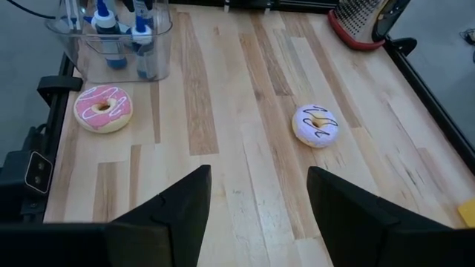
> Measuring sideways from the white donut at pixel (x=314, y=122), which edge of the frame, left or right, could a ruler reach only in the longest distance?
left
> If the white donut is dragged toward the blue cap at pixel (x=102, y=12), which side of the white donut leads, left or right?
left
